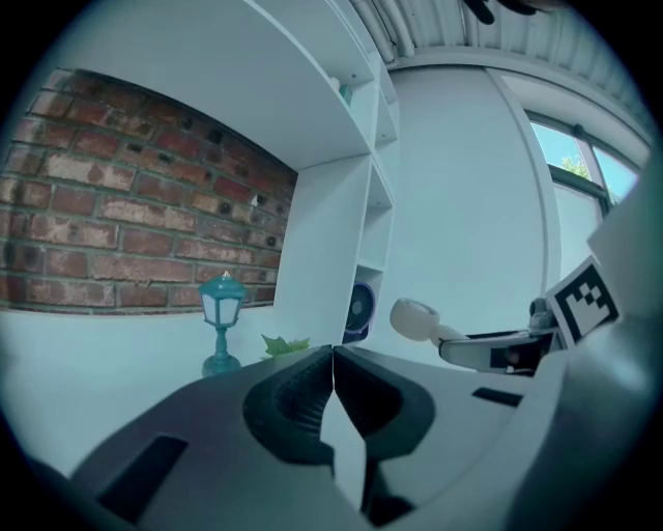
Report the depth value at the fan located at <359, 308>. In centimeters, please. 44.0
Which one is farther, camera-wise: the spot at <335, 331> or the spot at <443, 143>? spot at <443, 143>
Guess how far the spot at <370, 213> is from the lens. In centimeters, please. 58.4
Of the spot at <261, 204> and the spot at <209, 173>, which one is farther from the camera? spot at <261, 204>
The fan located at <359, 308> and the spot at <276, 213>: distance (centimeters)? 41.4
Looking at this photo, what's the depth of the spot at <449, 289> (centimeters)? 51.2
